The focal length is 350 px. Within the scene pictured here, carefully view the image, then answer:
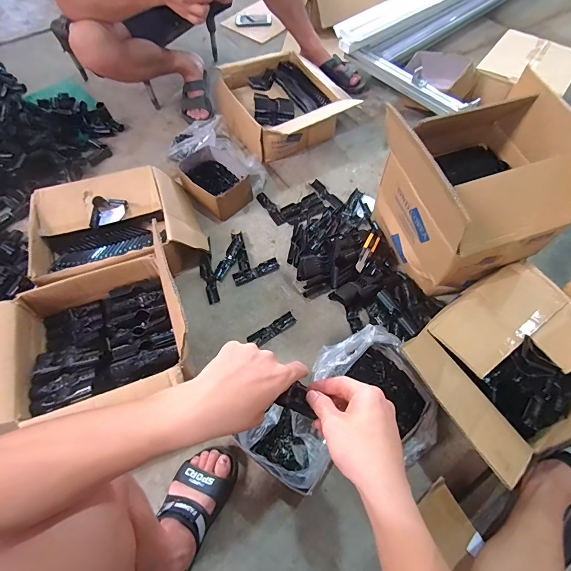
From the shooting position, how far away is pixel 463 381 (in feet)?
2.161

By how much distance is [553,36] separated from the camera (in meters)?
1.510

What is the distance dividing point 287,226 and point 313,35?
0.737 m

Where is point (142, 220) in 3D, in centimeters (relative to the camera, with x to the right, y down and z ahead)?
(-38.2, -17.4, 94.3)

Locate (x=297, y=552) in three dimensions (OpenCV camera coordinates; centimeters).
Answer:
(2.3, 50.1, 66.3)

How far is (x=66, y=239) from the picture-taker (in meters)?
0.908

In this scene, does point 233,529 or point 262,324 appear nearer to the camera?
point 233,529

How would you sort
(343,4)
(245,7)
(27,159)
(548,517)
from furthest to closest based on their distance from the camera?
(245,7) > (343,4) > (27,159) > (548,517)

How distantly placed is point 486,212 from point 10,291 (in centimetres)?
106.9

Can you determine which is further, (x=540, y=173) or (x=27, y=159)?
(x=27, y=159)

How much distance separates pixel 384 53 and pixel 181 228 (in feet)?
3.280

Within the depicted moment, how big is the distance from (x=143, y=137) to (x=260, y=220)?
578 mm

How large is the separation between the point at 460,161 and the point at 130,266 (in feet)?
2.795

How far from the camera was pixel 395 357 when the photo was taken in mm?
776

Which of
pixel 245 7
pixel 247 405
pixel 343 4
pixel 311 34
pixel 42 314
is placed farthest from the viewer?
pixel 245 7

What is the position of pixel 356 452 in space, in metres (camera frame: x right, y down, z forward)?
(0.067, 0.156, 0.331)

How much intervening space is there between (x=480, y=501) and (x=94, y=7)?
4.767 ft

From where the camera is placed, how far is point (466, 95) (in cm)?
118.0

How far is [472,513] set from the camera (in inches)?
26.63

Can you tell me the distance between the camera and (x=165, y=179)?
0.992 m

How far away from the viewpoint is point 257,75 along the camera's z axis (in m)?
1.242

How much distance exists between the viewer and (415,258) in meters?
0.836
